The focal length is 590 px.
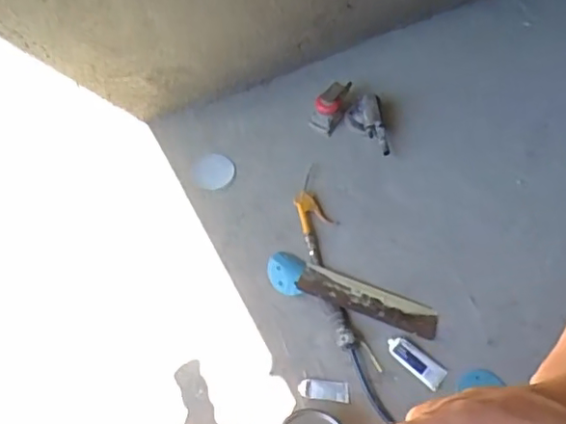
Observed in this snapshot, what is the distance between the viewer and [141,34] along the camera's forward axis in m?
1.34

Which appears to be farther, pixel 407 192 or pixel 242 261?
pixel 407 192

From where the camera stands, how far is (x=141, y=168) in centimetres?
147.2

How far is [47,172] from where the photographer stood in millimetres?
1368

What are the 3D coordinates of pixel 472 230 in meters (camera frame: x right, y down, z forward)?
(0.480, 0.049, 1.542)

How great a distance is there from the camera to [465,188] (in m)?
1.60

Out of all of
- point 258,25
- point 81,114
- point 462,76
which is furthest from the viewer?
point 462,76

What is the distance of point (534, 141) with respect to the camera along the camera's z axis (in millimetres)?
1673

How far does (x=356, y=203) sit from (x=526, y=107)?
578 mm

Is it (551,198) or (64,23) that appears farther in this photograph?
(551,198)

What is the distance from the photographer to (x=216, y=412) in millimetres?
1239

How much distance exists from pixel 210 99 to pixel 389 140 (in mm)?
491

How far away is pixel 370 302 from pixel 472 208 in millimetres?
411

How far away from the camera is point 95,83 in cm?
136.9

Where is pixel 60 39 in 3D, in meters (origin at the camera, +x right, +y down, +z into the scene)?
(-0.470, -0.364, 1.235)

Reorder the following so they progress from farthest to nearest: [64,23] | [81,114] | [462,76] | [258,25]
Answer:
[462,76]
[258,25]
[81,114]
[64,23]

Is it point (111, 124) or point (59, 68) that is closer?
point (59, 68)

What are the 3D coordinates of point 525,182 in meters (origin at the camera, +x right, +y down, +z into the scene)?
(0.636, -0.076, 1.615)

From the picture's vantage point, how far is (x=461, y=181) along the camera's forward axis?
160.8cm

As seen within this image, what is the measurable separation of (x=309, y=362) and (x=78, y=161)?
0.72 meters

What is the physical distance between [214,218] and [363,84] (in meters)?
0.56

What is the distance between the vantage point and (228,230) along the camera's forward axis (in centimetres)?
147.8

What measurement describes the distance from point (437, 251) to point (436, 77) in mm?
528
